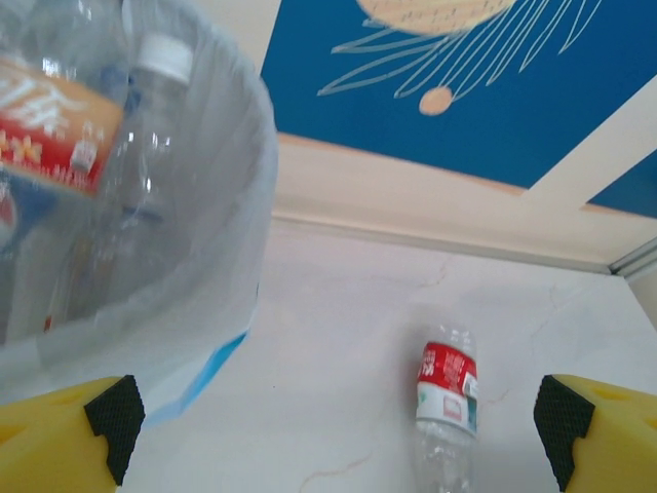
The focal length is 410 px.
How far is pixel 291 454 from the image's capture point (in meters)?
0.383

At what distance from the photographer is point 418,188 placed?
55.2 cm

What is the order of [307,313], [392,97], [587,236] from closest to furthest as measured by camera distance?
[392,97] < [307,313] < [587,236]

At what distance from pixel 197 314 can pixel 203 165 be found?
0.360ft

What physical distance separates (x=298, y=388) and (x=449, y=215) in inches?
13.71

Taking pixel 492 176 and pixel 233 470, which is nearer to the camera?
pixel 233 470

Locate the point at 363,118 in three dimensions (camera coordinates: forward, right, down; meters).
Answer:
(0.444, 0.038, -0.140)

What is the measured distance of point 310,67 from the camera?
15.17 inches

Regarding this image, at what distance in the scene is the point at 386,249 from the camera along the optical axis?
589 millimetres

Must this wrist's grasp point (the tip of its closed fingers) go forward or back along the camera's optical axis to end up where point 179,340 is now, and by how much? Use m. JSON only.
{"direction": "forward", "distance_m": 0.079}

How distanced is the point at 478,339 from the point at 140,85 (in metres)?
0.501

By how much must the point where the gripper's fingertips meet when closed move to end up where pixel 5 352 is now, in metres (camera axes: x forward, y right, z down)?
(0.013, -0.087, -0.006)

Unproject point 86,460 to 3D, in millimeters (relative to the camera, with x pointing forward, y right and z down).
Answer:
(77, -47, 42)

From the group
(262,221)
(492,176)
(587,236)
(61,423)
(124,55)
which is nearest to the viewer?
(61,423)

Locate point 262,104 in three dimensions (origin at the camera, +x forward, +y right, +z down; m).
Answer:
(0.211, -0.035, -0.074)

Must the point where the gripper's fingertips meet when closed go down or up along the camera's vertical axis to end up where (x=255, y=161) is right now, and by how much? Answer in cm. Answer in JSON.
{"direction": "up", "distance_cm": 7.5}

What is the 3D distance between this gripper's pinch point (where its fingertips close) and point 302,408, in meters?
0.345

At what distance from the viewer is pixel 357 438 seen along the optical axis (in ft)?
1.364

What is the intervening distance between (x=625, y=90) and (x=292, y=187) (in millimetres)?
405

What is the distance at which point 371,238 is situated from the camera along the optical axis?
59.3cm

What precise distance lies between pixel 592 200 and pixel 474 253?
0.644ft

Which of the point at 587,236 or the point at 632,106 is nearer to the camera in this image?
the point at 632,106

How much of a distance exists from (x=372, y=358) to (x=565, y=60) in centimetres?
38.4

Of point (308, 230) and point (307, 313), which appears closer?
point (307, 313)

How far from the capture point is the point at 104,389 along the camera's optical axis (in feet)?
0.274

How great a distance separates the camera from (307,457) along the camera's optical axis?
38.6cm

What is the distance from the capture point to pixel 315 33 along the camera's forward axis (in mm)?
359
